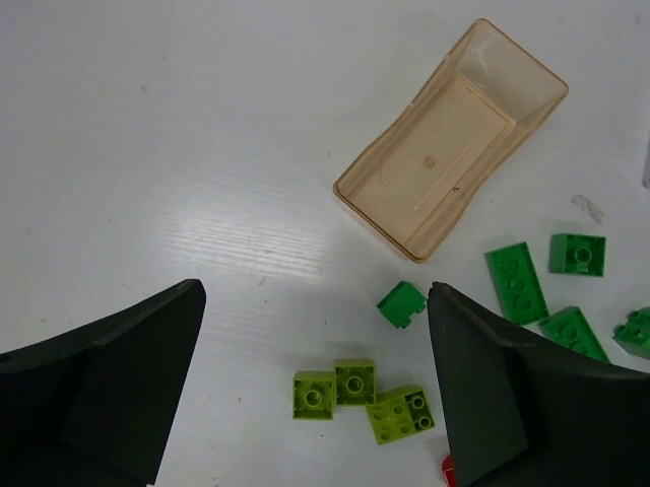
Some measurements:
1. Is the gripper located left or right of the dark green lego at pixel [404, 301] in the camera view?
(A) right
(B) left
(B) left
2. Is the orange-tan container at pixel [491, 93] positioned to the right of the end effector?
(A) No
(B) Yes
(B) Yes
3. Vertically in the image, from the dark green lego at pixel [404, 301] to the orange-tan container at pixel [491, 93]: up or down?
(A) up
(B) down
(A) up
